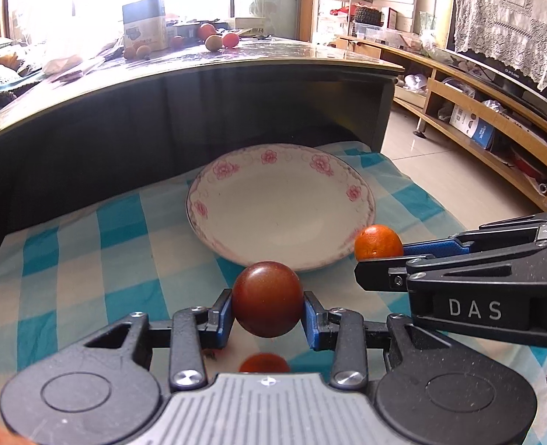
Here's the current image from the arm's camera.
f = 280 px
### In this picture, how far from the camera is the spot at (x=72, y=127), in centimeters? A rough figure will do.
21cm

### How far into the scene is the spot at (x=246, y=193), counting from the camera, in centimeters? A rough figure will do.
30cm

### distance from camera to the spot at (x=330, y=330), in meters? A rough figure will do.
0.10m

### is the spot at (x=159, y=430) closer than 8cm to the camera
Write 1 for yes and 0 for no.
1

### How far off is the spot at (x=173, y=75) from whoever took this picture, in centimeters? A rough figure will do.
22cm

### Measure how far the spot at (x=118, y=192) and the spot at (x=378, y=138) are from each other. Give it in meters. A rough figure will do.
0.38m

